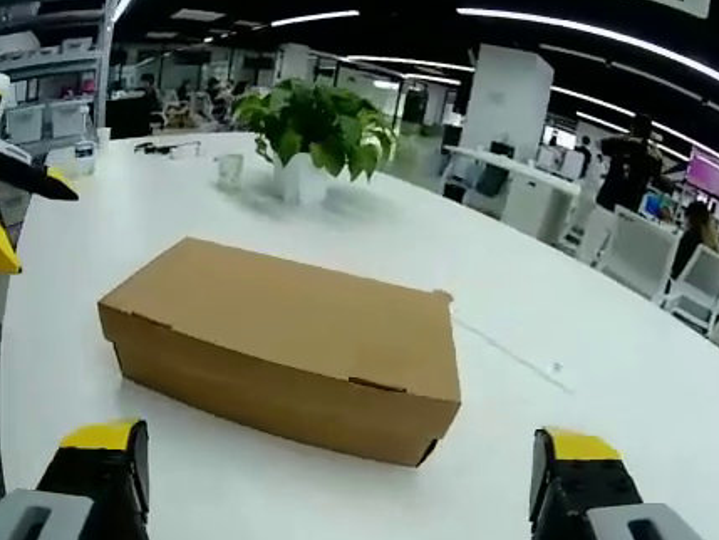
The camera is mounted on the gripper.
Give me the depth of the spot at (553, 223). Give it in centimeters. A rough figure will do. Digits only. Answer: 292
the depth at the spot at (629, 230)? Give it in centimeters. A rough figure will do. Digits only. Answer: 158
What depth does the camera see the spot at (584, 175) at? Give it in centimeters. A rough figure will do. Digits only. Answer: 475
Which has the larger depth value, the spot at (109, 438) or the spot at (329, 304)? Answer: spot at (329, 304)
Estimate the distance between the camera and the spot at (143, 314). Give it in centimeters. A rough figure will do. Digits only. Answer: 24
